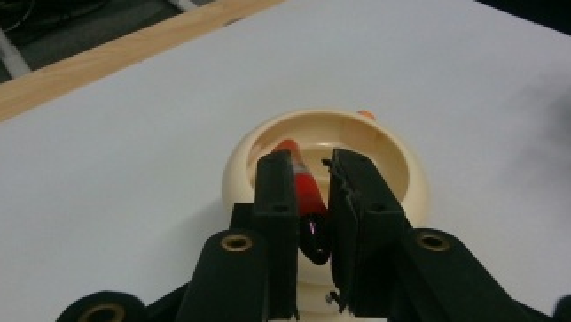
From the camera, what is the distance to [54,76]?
0.427 metres

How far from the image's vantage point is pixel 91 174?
30.8cm

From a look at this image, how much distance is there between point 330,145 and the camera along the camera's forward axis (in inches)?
9.15

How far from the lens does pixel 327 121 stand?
221 mm

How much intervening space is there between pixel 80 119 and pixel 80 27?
1.594m

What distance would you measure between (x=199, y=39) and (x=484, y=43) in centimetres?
33.3

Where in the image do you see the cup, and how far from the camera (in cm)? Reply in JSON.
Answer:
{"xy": [394, 167], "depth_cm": 20.5}

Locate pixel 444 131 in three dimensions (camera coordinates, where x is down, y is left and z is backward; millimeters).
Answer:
(-26, -143, -351)

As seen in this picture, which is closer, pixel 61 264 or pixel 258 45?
pixel 61 264

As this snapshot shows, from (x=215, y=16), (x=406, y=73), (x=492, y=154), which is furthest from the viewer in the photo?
(x=215, y=16)

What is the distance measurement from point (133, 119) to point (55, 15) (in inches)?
69.85

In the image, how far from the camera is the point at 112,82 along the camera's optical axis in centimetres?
39.0

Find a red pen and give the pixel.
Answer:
(304, 191)

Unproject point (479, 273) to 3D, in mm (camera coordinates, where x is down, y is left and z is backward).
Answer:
(19, -33, -65)

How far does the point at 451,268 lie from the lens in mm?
66

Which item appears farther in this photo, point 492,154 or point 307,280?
point 492,154

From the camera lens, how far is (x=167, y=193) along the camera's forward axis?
29.6 centimetres

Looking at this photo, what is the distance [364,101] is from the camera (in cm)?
37.8

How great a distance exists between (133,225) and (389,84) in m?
0.279
